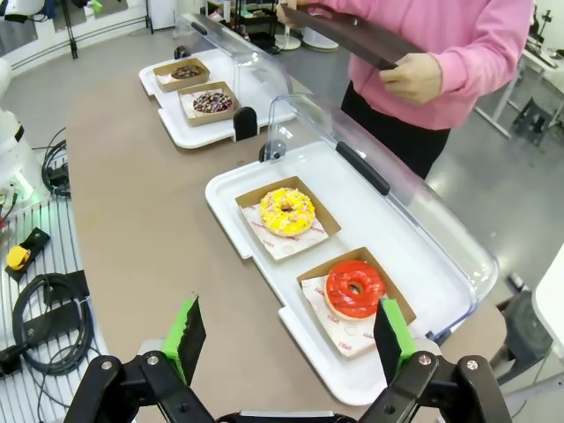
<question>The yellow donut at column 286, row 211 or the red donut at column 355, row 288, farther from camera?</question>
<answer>the yellow donut</answer>
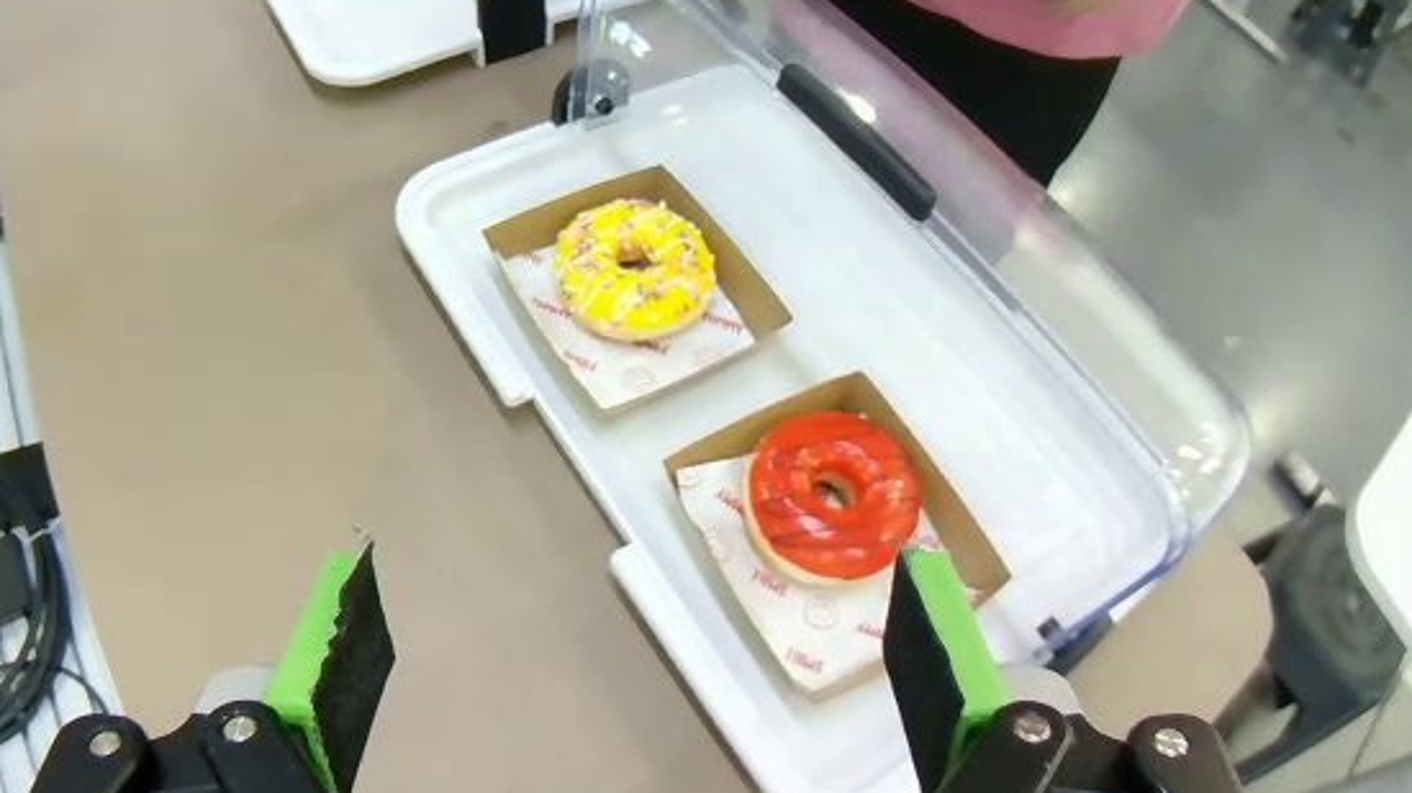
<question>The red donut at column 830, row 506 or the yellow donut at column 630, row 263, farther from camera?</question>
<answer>the yellow donut</answer>
